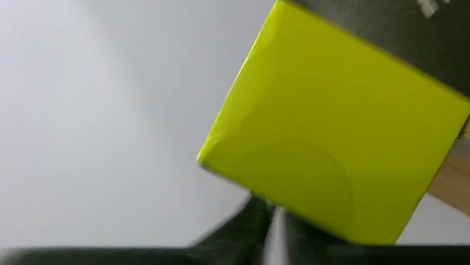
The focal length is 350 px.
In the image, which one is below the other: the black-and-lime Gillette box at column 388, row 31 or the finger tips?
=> The finger tips appear below the black-and-lime Gillette box at column 388, row 31 in the image.
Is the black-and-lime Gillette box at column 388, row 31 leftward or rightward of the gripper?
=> Right, I think.
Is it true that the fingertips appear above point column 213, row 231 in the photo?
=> Yes.
